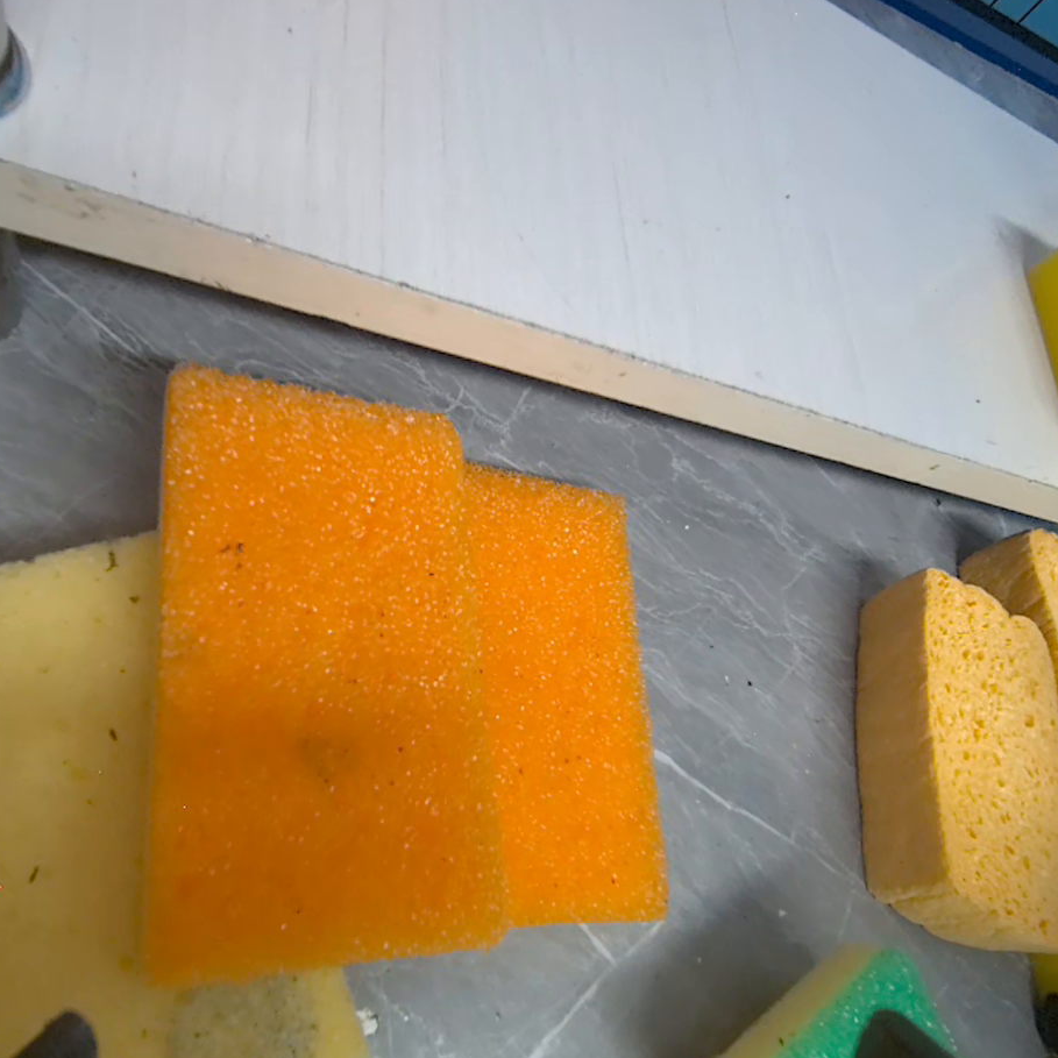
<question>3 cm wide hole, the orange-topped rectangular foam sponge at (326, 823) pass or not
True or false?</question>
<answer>False.</answer>
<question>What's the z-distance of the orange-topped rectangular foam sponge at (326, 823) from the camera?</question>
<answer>15.0 cm.</answer>
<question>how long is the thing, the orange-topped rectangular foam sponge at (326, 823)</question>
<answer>11.3 cm.</answer>
